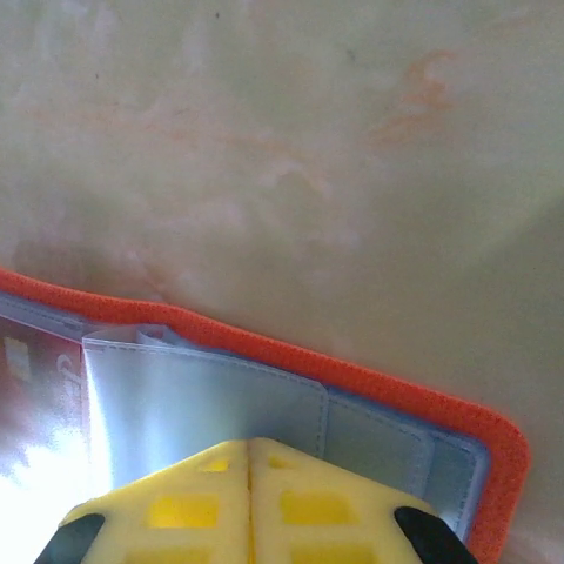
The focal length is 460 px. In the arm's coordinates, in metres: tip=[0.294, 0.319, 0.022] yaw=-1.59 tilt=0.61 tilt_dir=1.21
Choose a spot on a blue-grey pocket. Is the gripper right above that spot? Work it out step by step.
Blue-grey pocket: pixel (213, 400)
Going straight down, the gripper lands at: (269, 442)
Gap right in the picture: about -0.009 m
Gap up in the picture: about 0.012 m
Picture right, in the arm's axes = (cos(yaw), sin(yaw)) = (cos(-1.59), sin(-1.59)) = (-0.019, -1.000)
Picture up, in the arm's axes = (-sin(yaw), cos(yaw)) = (1.000, -0.019)
Move = gap right * picture right + gap up * picture up = -0.009 * (-0.019, -1.000) + 0.012 * (1.000, -0.019) = (0.012, 0.009) m
Target = tip + move = (0.294, 0.319) + (0.012, 0.009) = (0.306, 0.328) m
Distance to move = sqrt(0.012^2 + 0.009^2) = 0.015 m
Lined up (within 0.02 m)? 0.015 < 0.02, so yes
